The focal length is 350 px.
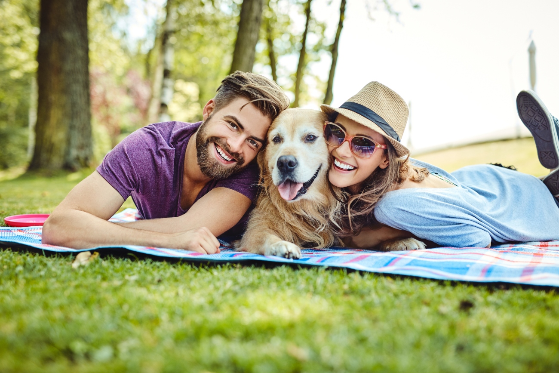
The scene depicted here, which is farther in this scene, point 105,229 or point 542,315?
point 105,229

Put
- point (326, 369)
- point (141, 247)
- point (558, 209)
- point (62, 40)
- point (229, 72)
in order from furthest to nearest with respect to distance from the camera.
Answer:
1. point (62, 40)
2. point (229, 72)
3. point (558, 209)
4. point (141, 247)
5. point (326, 369)

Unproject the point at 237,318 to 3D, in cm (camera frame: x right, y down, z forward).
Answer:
(-17, 52, 141)

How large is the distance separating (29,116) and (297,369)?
87.1 ft

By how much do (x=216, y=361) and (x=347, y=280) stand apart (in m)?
1.05

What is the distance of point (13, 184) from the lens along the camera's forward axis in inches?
345

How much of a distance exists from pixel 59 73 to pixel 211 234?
9.32m

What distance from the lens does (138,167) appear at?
2.85m

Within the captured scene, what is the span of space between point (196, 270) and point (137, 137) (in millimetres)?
1410

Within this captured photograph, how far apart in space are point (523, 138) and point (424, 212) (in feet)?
55.1

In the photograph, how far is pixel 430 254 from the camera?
2516 millimetres

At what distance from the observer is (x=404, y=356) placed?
1145 millimetres

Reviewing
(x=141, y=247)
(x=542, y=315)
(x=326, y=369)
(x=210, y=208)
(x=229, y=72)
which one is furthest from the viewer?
(x=229, y=72)

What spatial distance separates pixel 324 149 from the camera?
119 inches

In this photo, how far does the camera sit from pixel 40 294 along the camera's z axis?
63.6 inches

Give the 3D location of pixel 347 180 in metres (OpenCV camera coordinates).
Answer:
(0.55, -0.05, 2.89)

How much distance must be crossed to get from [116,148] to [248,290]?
1822 mm

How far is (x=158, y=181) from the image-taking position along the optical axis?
3020 mm

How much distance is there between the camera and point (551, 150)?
345 centimetres

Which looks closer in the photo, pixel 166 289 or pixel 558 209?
pixel 166 289

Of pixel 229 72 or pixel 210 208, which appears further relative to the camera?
pixel 229 72

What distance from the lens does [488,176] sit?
12.2 feet

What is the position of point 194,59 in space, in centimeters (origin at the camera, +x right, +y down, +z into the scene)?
(-407, -610, 1698)
